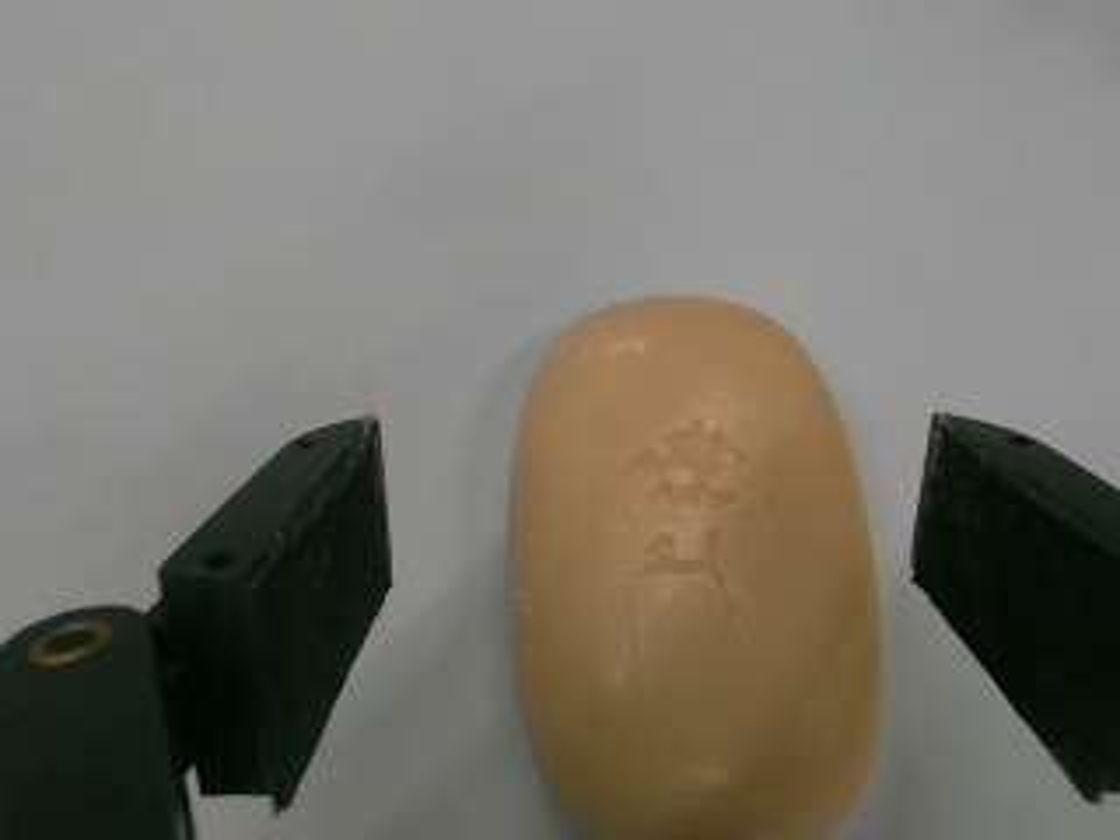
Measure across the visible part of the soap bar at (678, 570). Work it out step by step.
Real size: about 5.4 cm
Opposite edges: (513, 581), (869, 559)
Size in the image = sqrt((869 - 513)^2 + (581 - 559)^2) = 357 px
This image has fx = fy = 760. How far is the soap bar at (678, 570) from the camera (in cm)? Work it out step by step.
Depth = focal length * real size / size in the image = 760 * 5.4 / 357 = 11.5 cm
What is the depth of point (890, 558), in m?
0.136
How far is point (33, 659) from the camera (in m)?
0.062
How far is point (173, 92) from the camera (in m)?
0.188
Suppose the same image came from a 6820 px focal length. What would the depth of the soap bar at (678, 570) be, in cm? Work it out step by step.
Depth = focal length * real size / size in the image = 6820 * 5.4 / 357 = 103.2 cm
